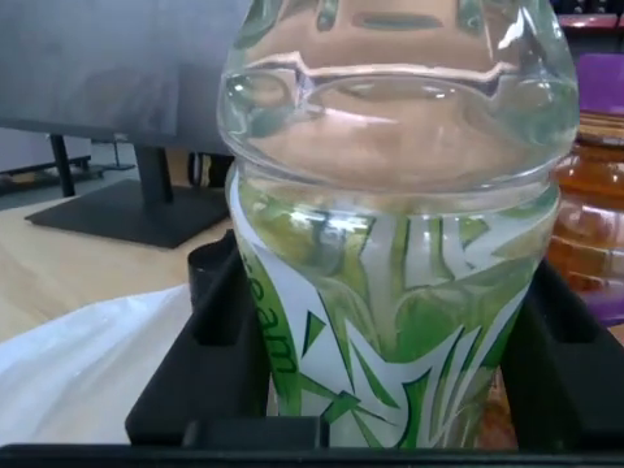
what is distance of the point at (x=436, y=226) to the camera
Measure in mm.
Somewhere near 66 mm.
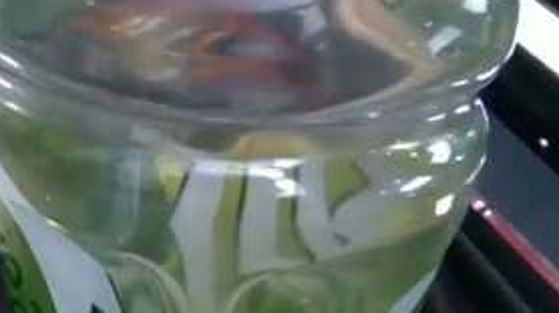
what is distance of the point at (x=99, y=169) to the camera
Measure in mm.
Somewhere near 70 mm.
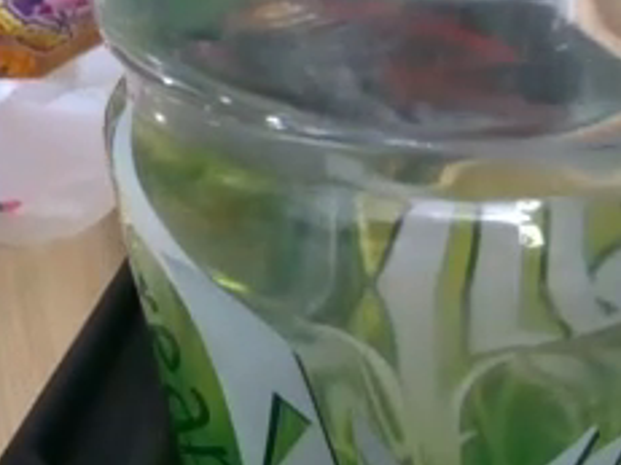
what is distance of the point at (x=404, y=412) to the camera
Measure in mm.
Somewhere near 74 mm.
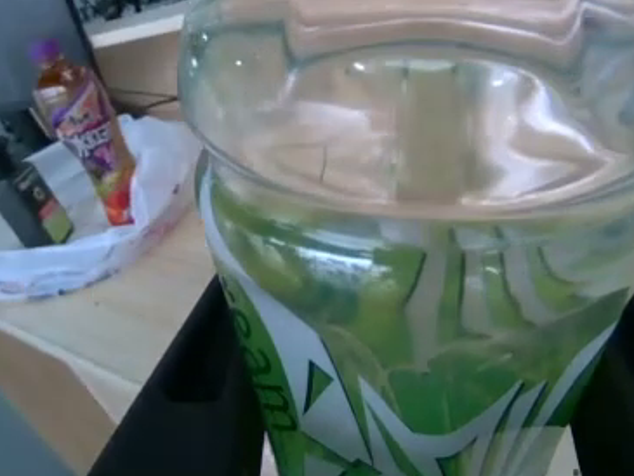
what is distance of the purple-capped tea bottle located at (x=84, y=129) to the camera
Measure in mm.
Somewhere near 596 mm.
